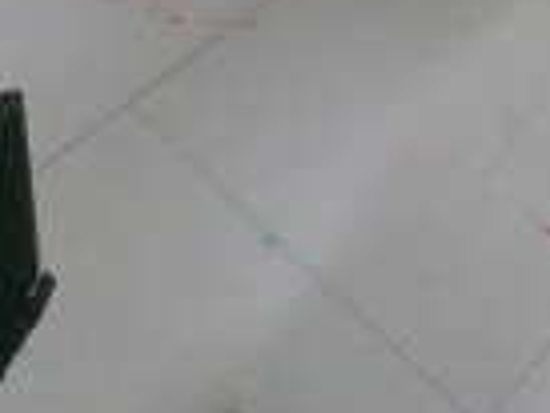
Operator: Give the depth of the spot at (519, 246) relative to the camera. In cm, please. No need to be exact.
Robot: About 16 cm.
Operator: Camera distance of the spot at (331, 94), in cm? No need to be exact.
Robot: 18 cm or so.
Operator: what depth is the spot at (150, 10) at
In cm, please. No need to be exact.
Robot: Around 19 cm.
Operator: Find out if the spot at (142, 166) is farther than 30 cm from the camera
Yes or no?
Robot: no
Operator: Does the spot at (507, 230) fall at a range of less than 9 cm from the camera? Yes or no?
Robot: no
